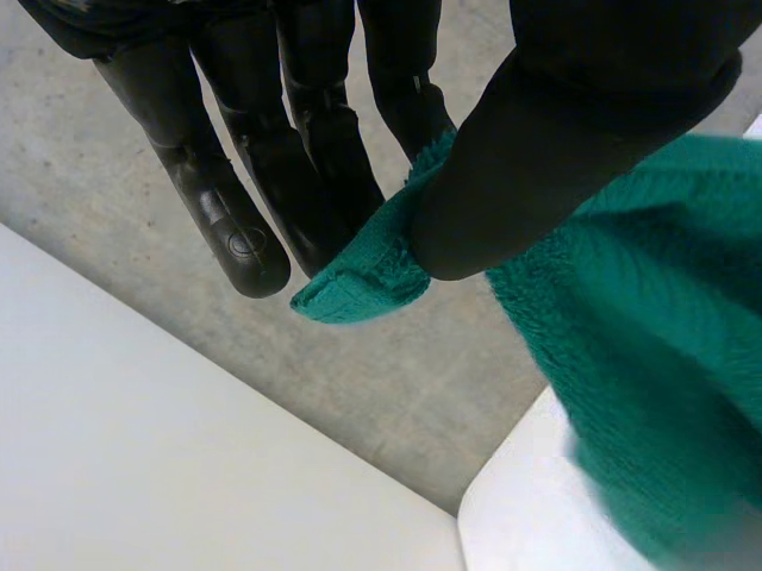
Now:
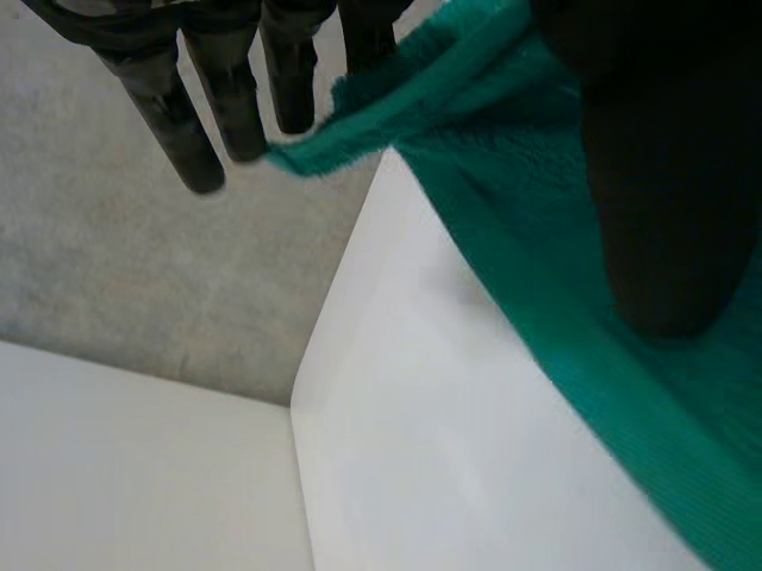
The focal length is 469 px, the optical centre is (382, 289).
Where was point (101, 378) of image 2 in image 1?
[321, 446]
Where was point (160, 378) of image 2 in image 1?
[359, 457]
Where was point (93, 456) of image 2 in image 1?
[325, 520]
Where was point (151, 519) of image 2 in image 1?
out of view
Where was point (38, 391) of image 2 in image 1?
[285, 447]
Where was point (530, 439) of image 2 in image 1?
out of view
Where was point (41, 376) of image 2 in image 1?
[284, 432]
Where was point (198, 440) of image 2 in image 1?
[392, 529]
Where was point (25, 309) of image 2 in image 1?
[281, 373]
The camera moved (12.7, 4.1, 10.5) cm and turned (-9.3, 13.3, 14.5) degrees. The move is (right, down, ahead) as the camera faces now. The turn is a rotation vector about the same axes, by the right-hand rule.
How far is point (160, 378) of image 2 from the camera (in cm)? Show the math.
In image 1: (359, 457)
Lens distortion: small
With the camera's turn undone = (359, 457) rotated by (9.3, -13.3, -14.5) degrees = (285, 393)
Parallax in x = 285 - 160 = 125 px
Pixels from centre = 285 - 382 = -97 px
Depth = (focal length · move right - pixels from centre · move ahead) / parallax = (469 · 12.7 - (-97) · 10.5) / 125 = (5956.3 - (-1018.5)) / 125 = 6974.8 / 125 = 55.8 cm
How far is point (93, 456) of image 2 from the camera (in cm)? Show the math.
In image 1: (325, 520)
Lens distortion: small
With the camera's turn undone = (325, 520) rotated by (9.3, -13.3, -14.5) degrees = (268, 459)
Parallax in x = 268 - 93 = 175 px
Pixels from centre = 268 - 382 = -114 px
Depth = (focal length · move right - pixels from centre · move ahead) / parallax = (469 · 12.7 - (-114) · 10.5) / 175 = (5956.3 - (-1197)) / 175 = 7153.3 / 175 = 40.9 cm
